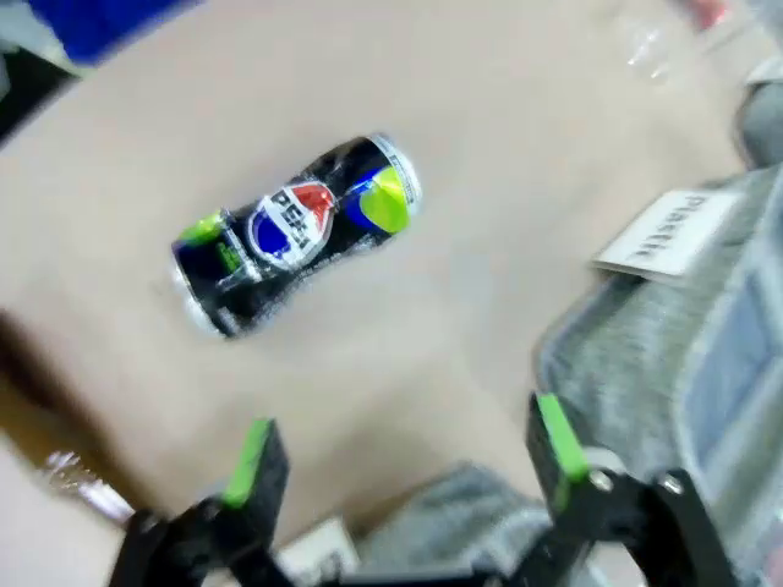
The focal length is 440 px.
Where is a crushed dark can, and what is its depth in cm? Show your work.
Location: (242, 259)
Endpoints: (185, 298), (414, 173)
Size in pixels = √((414 - 185)² + (298 - 173)²) = 261 px
Actual size ≈ 13.0 cm
Depth = focal length · actual size / size in pixels = 440 · 13.0 / 261 = 21.9 cm
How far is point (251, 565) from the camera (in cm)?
8.4
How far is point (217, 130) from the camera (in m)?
0.25
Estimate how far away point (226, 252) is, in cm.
20.5
